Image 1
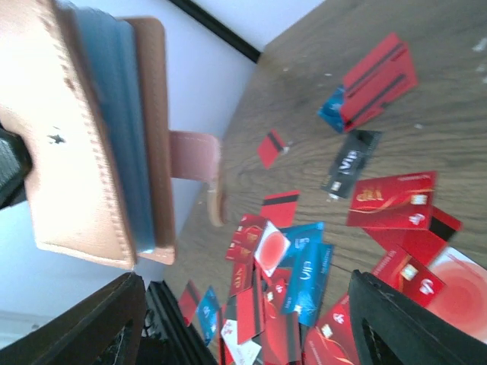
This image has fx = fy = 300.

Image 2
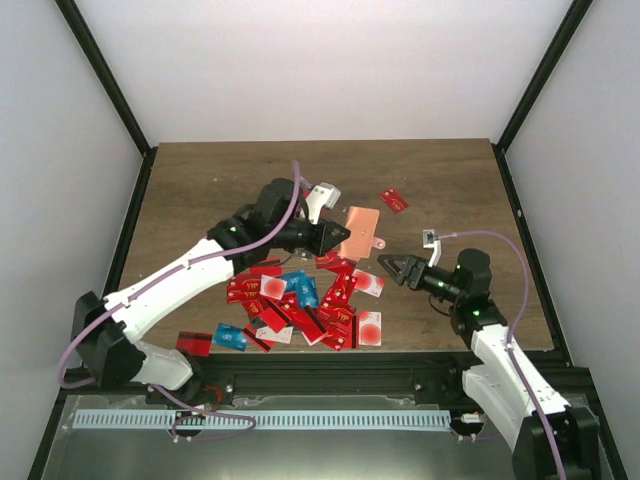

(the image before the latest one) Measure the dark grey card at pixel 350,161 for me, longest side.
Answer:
close to 8.8cm
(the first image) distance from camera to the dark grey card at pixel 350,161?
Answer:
Its depth is about 35.1cm.
